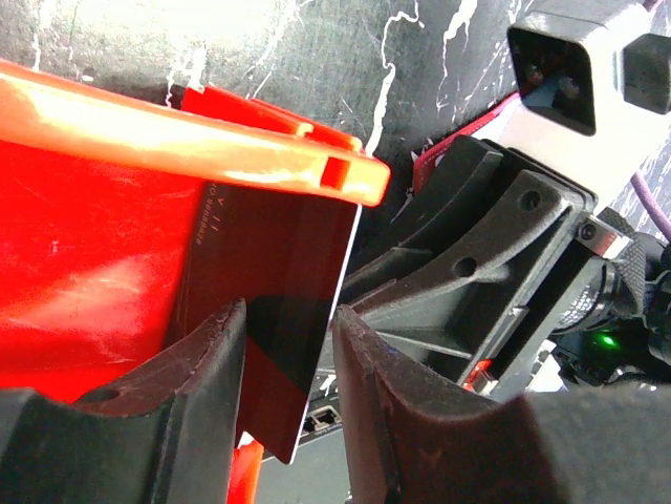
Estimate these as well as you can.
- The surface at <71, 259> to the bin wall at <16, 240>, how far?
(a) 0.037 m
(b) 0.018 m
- (b)
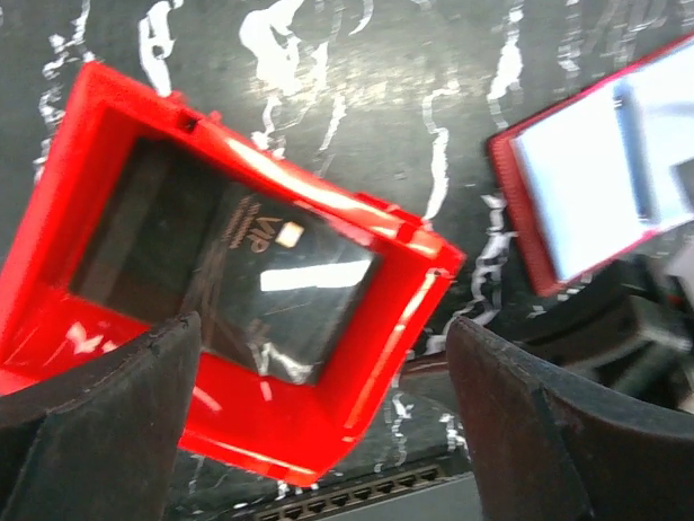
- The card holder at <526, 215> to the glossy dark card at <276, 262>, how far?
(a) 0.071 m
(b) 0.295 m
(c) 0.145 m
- (c)
